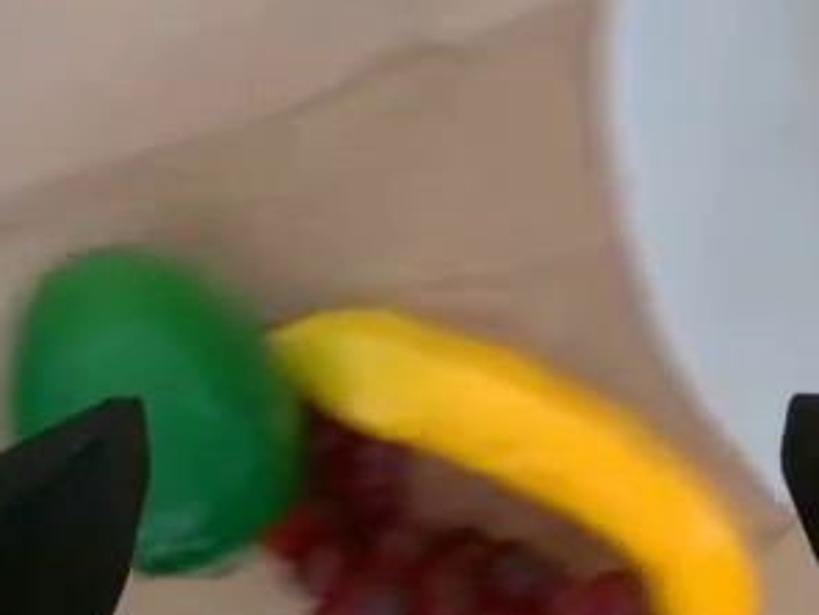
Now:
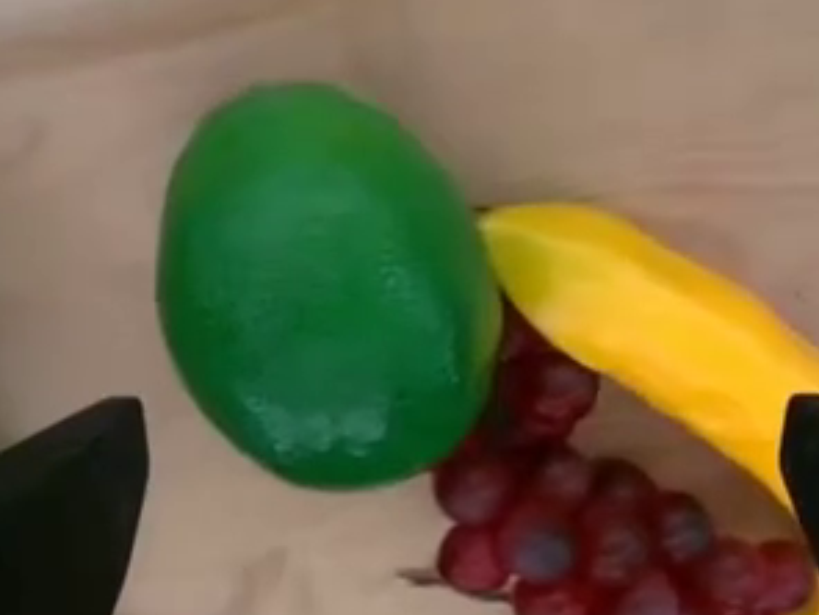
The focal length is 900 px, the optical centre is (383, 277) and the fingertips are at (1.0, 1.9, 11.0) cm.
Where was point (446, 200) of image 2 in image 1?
[229, 321]
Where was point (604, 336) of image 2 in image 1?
[402, 412]
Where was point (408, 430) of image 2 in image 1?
[225, 518]
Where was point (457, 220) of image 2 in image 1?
[243, 339]
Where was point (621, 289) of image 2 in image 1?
[413, 371]
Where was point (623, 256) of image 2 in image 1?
[410, 344]
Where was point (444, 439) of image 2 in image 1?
[259, 519]
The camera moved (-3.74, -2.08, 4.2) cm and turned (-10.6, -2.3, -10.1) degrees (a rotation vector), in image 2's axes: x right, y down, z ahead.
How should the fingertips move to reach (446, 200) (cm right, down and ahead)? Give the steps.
Same point in image 1: (229, 321)
Lens distortion: small
With the camera's turn undone = (229, 321) rotated by (10.6, 2.3, 10.1) degrees = (274, 130)
Parallax in x = 274 - 446 = -172 px
Pixels from centre = 274 - 383 = -109 px
Depth = (focal length * move right - pixels from centre * move ahead) / parallax = (900 * (-3.74) - (-109) * 4.2) / (-172) = (-3366 - (-457.8)) / (-172) = -2908.2 / (-172) = 16.9 cm
Right of the camera = (x - centre x) * depth / focal length = (446 - 383) * 16.9 / 900 = 1.2 cm
Down from the camera = (y - centre y) * depth / focal length = (200 - 277) * 16.9 / 900 = -1.4 cm
Offset = (right, down, depth) - fingertips = (1.2, -1.4, 16.9) - (1.0, 1.9, 11.0) = (0.2, -3.3, 5.9) cm
If I closed now, would that point be between the fingertips? no
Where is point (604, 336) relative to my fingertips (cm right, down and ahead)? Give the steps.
Same point in image 1: (402, 412)
Lens distortion: small
With the camera's turn undone = (402, 412) rotated by (10.6, 2.3, 10.1) degrees = (429, 250)
Parallax in x = 429 - 604 = -175 px
Pixels from centre = 429 - 383 = 46 px
Depth = (focal length * move right - pixels from centre * move ahead) / parallax = (900 * (-3.74) - 46 * 4.2) / (-175) = (-3366 - 193.2) / (-175) = -3559.2 / (-175) = 20.3 cm
Right of the camera = (x - centre x) * depth / focal length = (604 - 383) * 20.3 / 900 = 5.0 cm
Down from the camera = (y - centre y) * depth / focal length = (336 - 277) * 20.3 / 900 = 1.3 cm
Offset = (right, down, depth) - fingertips = (5.0, 1.3, 20.3) - (1.0, 1.9, 11.0) = (4.0, -0.6, 9.3) cm
If I closed now, would that point be between the fingertips? no
